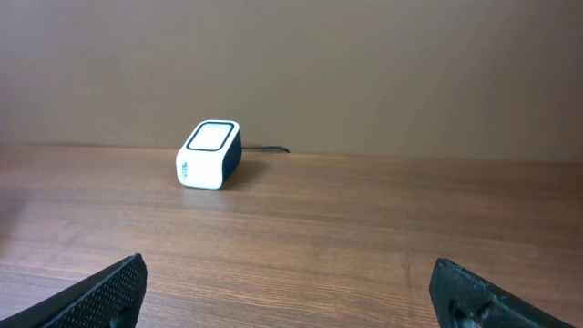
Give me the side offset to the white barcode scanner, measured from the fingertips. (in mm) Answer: Something like 136 mm left.
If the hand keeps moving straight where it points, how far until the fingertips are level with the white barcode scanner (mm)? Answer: Approximately 390 mm.
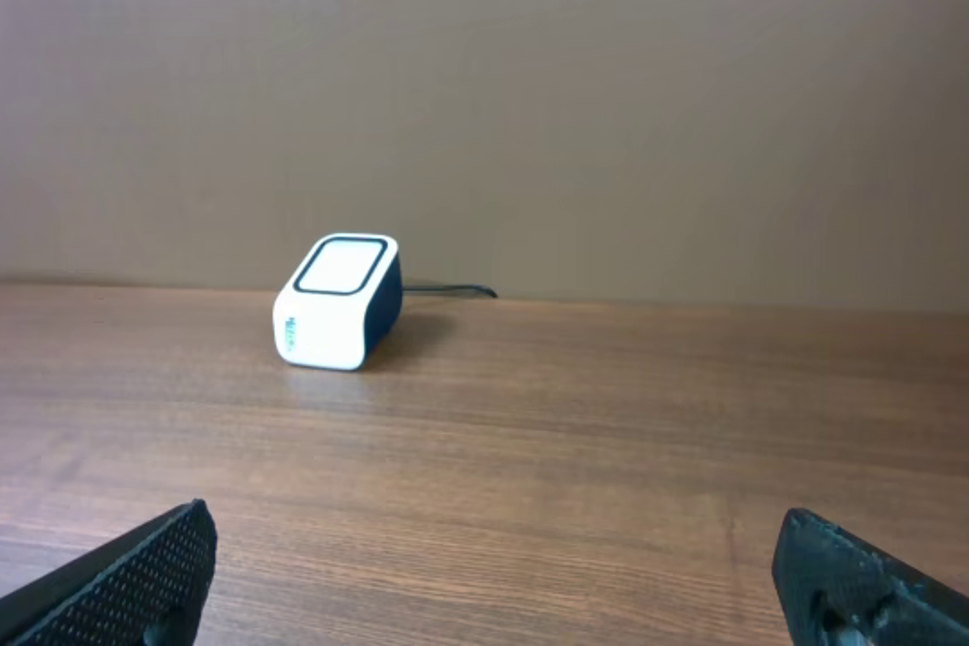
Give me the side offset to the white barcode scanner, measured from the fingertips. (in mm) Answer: Something like 136 mm left.
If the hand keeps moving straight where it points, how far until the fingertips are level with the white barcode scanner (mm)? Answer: Approximately 391 mm.
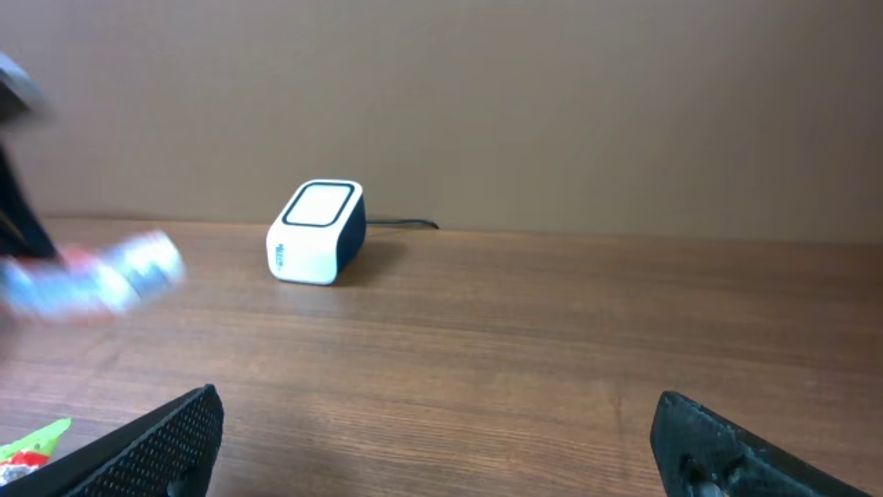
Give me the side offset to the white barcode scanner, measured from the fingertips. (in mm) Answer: Something like 137 mm left.
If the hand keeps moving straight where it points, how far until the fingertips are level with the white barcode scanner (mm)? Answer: Approximately 391 mm.
